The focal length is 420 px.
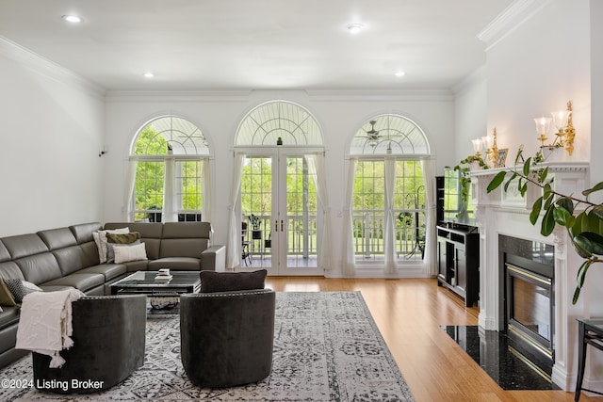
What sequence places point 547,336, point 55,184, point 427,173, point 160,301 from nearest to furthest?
1. point 547,336
2. point 160,301
3. point 55,184
4. point 427,173

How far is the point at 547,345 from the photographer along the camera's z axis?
3.46 meters

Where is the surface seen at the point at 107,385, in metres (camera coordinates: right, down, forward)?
(-1.39, 1.32, 2.97)

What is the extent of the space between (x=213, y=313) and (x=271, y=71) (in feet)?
13.4

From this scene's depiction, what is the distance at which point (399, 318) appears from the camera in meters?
4.84

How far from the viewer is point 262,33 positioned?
15.1ft

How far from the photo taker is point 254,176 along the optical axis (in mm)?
7379

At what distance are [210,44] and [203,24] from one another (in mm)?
588

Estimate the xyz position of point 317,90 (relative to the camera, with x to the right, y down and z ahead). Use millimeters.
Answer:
(282, -1888, 7117)

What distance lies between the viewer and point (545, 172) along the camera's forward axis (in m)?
2.61

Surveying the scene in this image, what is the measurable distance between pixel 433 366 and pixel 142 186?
577 centimetres

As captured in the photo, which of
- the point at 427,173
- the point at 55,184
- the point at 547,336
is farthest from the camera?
the point at 427,173

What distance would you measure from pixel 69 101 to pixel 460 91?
607 centimetres

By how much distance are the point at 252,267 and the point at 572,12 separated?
571cm

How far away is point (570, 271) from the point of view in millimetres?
3045

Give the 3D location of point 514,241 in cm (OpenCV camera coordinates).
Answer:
(205, 39, 400)

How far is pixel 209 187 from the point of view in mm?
7207

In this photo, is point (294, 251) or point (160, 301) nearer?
point (160, 301)

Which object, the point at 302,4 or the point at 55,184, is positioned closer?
the point at 302,4

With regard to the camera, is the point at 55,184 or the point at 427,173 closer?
the point at 55,184

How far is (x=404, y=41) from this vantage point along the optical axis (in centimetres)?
484

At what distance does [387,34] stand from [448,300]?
11.7ft

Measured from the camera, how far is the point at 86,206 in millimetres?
6664
